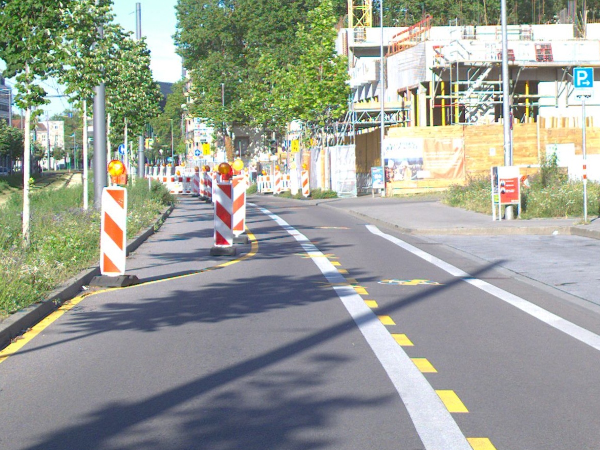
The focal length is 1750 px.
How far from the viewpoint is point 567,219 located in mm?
39052

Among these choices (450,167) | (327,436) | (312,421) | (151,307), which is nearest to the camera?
(327,436)

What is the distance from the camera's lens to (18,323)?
1524 cm

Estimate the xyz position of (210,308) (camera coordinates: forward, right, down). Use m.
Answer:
(18.33, -0.93, 0.86)

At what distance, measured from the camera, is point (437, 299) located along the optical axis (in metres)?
19.9

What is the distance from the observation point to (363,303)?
62.6 feet

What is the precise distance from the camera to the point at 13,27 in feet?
90.8

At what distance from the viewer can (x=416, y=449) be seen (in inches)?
371

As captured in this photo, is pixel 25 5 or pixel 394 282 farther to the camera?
pixel 25 5

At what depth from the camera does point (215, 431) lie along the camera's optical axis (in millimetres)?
9953

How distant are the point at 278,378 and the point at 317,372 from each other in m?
0.57

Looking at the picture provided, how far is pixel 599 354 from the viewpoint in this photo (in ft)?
46.1

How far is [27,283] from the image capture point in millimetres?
16902

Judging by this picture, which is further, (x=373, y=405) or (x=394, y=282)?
(x=394, y=282)

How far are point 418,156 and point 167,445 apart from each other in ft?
205

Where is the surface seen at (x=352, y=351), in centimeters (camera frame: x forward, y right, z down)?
(1421, 43, 102)

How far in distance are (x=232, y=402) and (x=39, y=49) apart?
17.3m

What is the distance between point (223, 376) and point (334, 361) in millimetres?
1354

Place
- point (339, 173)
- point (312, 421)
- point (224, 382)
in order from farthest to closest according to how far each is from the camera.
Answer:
1. point (339, 173)
2. point (224, 382)
3. point (312, 421)

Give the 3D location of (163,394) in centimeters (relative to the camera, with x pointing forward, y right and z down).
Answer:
(1138, -88, 109)

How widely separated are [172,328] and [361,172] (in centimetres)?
6074

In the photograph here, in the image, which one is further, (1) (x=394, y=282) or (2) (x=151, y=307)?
(1) (x=394, y=282)

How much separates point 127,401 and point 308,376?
188 cm
